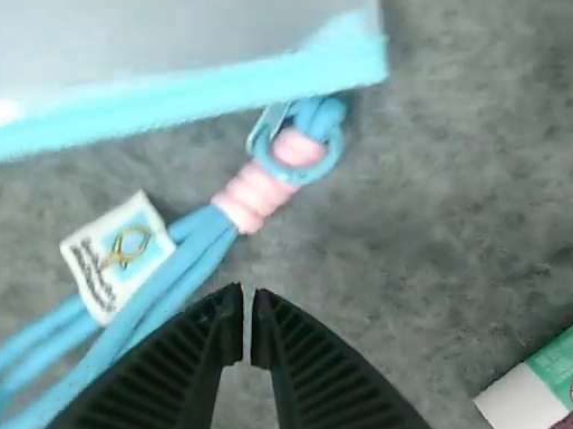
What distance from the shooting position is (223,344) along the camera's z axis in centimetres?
11.7

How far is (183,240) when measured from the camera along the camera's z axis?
0.491 ft

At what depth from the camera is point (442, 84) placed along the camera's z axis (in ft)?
0.475

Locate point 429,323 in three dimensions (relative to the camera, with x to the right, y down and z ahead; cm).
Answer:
(4.7, 3.6, 16.6)

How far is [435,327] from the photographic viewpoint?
16.7 centimetres

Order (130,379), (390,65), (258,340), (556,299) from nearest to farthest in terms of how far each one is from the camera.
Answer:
(130,379), (258,340), (390,65), (556,299)

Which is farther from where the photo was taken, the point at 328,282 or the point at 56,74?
the point at 328,282

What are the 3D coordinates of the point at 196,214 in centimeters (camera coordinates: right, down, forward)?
(-2.6, 0.0, 14.8)

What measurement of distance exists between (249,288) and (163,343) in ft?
0.181

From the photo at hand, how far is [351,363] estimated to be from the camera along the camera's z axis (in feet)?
0.333

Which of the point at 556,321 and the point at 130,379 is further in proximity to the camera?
the point at 556,321

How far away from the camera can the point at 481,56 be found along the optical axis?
0.144 m

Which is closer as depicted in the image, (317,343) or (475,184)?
(317,343)

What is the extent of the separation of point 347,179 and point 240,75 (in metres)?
0.046

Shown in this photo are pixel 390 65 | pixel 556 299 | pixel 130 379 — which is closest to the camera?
pixel 130 379

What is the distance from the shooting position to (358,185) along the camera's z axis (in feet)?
0.496

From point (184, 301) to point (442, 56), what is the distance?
0.104 meters

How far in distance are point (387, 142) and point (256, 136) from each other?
3.9 cm

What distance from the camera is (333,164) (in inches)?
5.69

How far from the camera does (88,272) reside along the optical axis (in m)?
0.150

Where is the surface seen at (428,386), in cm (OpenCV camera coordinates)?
(4.9, 5.9, 17.3)

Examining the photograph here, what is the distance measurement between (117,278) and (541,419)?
0.464 feet

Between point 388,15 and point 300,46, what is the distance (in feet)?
0.083
